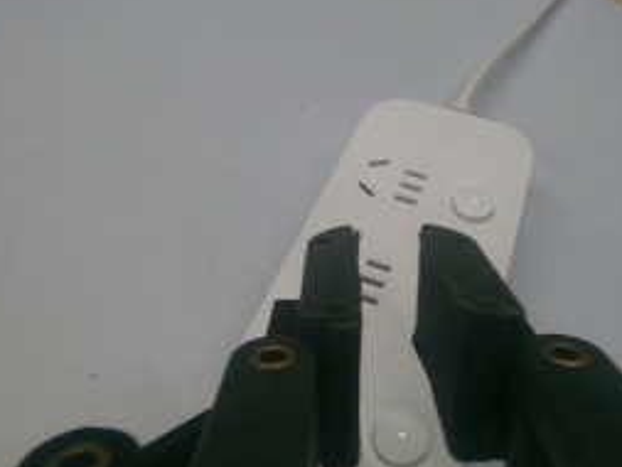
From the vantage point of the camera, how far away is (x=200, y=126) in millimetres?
252

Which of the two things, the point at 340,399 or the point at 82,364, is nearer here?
the point at 340,399

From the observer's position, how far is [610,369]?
64mm

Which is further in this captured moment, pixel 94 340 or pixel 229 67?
pixel 229 67

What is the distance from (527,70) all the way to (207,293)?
0.657 ft

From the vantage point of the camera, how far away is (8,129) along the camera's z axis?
251mm

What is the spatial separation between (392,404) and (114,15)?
27.4 centimetres

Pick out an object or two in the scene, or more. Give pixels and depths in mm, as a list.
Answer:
- strip (448, 173): 190 mm

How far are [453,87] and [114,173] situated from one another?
168 mm

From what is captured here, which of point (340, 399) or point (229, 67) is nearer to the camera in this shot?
point (340, 399)

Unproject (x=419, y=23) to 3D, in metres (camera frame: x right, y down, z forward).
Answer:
(0.062, -0.120, 0.302)

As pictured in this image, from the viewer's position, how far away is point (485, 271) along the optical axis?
0.082 m

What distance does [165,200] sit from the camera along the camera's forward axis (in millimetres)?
224

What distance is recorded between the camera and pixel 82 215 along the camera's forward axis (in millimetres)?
220

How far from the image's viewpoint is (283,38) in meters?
0.294

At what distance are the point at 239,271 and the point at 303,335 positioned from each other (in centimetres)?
13.0

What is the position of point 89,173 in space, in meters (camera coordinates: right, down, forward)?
(-0.095, -0.026, 0.234)

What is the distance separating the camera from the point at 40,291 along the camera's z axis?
0.199 meters
